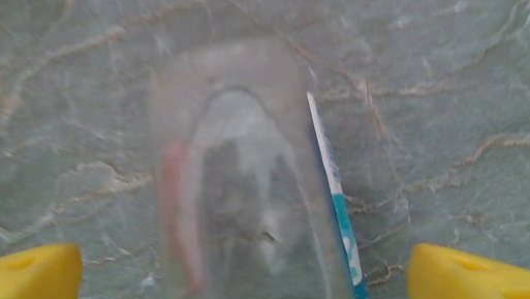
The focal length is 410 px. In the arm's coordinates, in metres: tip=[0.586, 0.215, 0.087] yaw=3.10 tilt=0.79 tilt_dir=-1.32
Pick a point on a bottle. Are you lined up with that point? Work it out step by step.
Bottle: pixel (258, 286)
Going straight down, the gripper lands at: (253, 261)
Offset right in the image: about 0.001 m
Offset up in the image: about -0.006 m
Image right, in the arm's axes = (cos(yaw), sin(yaw)) = (cos(3.10), sin(3.10)) = (-0.999, 0.042)
Image up, in the arm's axes = (-sin(yaw), cos(yaw)) = (-0.042, -0.999)
Move = offset right * image right + offset up * image up = 0.001 * (-0.999, 0.042) + (-0.006) * (-0.042, -0.999) = (-0.001, 0.006) m
New position = tip + move = (0.586, 0.215) + (-0.001, 0.006) = (0.585, 0.221) m
Length of the move = sqrt((-0.001)^2 + 0.006^2) = 0.006 m
Lined up (within 0.02 m)? 0.006 < 0.02, so yes
